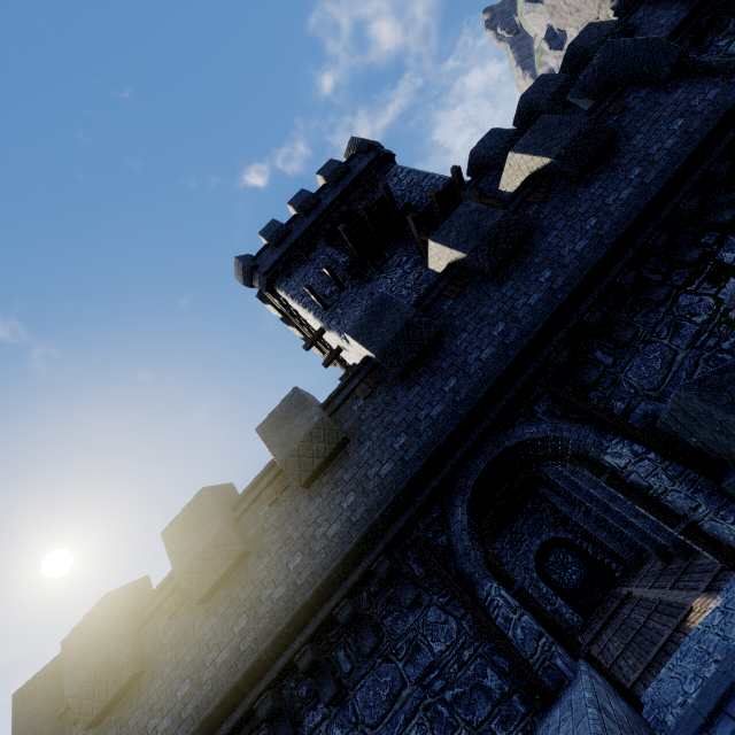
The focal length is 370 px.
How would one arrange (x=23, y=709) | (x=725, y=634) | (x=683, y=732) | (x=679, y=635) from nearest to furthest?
(x=683, y=732), (x=725, y=634), (x=679, y=635), (x=23, y=709)

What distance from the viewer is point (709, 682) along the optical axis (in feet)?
14.6

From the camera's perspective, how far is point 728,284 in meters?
6.45

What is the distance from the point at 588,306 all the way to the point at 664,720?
6149 millimetres

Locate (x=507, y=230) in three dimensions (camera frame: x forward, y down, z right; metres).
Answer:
(8.00, -2.99, 3.04)

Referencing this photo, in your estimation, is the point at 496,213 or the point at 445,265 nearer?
the point at 496,213

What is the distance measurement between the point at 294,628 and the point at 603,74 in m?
14.4

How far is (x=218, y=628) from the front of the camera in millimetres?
7000

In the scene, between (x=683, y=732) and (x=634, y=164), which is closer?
(x=683, y=732)

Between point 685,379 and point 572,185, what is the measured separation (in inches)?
193

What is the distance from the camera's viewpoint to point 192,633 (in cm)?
719

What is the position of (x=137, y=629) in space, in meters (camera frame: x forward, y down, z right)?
(7.68, 5.48, -4.81)

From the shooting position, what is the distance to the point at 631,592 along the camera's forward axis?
47.0 feet

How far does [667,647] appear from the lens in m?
6.68

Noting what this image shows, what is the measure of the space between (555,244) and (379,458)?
5.81m

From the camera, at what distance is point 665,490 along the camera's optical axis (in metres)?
5.50

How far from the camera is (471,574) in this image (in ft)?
19.7

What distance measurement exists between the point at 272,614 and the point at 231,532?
5.71ft

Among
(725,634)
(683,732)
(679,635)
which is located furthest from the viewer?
(679,635)

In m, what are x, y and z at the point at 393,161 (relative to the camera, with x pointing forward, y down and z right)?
(21.44, -12.03, 1.51)

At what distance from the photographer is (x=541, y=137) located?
28.6 ft

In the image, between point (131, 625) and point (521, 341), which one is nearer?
point (521, 341)

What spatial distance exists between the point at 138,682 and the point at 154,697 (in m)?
0.55
